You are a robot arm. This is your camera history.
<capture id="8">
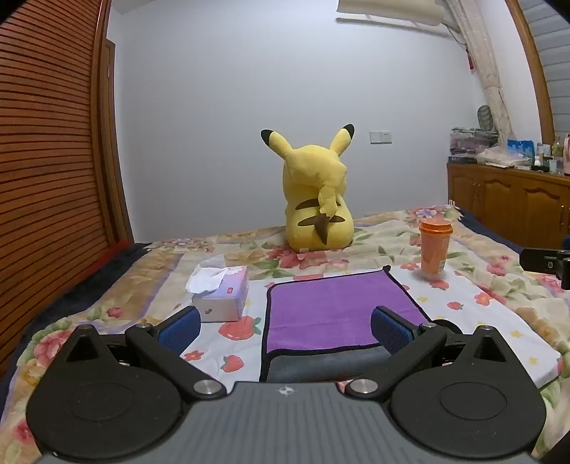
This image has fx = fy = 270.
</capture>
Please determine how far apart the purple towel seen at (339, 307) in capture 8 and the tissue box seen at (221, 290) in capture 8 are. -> About 23.6cm apart.
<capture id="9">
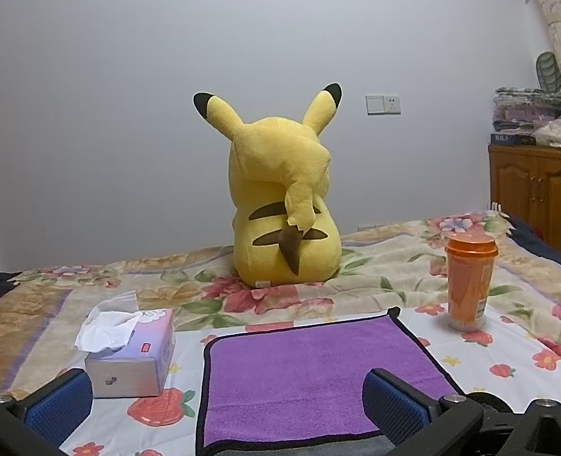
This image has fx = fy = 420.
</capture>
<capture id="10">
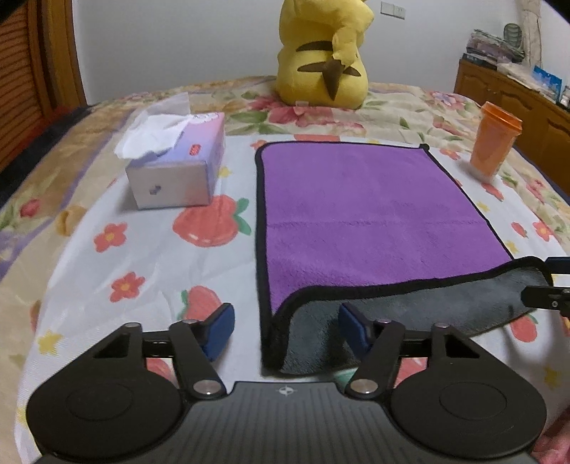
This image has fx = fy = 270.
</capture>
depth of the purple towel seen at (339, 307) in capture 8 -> Maybe 51.5cm.
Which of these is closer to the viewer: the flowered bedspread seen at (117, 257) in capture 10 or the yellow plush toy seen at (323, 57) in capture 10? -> The nearer one is the flowered bedspread.
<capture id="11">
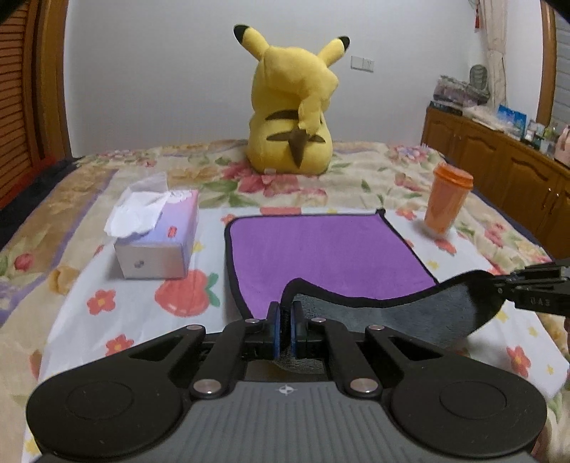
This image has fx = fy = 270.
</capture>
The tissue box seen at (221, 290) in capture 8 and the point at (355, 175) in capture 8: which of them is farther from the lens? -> The point at (355, 175) in capture 8 is further away.
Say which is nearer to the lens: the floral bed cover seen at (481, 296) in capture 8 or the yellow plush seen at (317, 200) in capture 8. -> The floral bed cover is nearer the lens.
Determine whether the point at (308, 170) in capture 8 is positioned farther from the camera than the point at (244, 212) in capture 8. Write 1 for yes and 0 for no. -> 0
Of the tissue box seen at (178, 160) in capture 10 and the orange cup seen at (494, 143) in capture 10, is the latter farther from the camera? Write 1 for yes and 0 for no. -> 1
